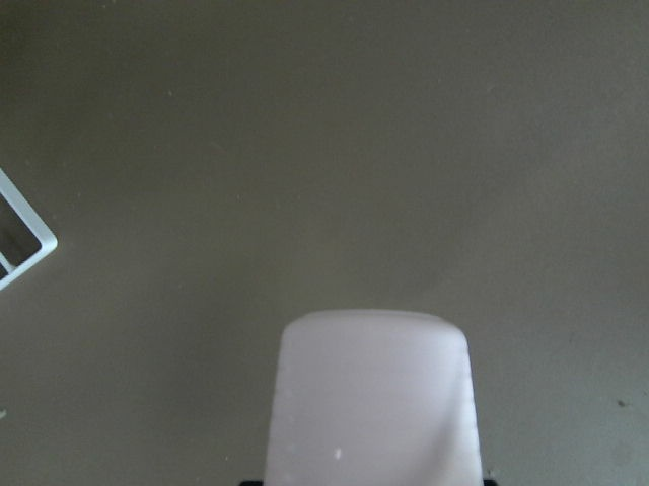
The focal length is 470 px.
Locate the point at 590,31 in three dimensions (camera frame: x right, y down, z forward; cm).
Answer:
(15.2, -12.1, 26.8)

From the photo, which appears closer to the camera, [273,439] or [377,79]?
[273,439]

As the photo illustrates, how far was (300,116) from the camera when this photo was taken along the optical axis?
272 millimetres

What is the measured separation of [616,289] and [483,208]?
9.9 cm

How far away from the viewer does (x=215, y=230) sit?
0.280 meters

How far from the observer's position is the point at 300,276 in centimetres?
28.5

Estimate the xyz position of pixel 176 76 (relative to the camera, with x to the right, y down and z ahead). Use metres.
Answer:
(-0.085, -0.094, 0.267)

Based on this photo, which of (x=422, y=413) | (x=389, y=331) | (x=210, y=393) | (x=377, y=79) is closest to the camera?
(x=422, y=413)

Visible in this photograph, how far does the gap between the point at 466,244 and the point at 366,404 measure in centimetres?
16.2

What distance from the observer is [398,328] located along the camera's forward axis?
0.172m

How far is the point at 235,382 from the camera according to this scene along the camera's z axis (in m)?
0.294

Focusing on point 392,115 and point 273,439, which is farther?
point 392,115

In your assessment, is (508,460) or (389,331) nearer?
(389,331)

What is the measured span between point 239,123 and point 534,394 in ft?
0.817

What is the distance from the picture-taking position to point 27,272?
282mm

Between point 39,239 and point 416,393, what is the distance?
241 mm

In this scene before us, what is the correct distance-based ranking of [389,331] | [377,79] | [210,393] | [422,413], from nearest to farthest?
[422,413], [389,331], [377,79], [210,393]

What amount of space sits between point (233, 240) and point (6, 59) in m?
0.163

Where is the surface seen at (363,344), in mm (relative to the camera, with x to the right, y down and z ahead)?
(13, 36, 164)

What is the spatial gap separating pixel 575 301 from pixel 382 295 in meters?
0.120

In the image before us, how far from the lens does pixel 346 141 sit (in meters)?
0.274

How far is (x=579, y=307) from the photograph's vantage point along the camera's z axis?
0.956 ft

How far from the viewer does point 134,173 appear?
0.275 metres
